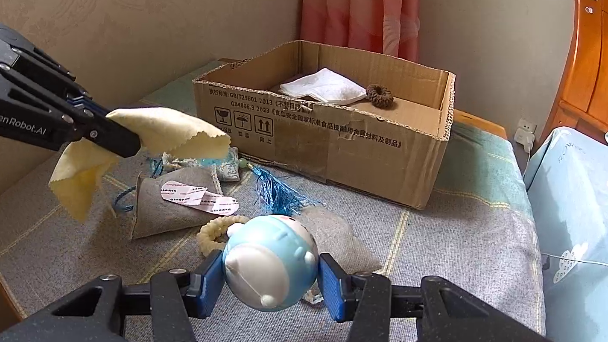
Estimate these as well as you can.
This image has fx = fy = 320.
The span of the blue-and-white round toy from edge to edge is 4.0 cm.
The straight-line distance between the blue-and-white round toy @ (269, 253) and the brown scrunchie @ (378, 95) is 34.3 cm.
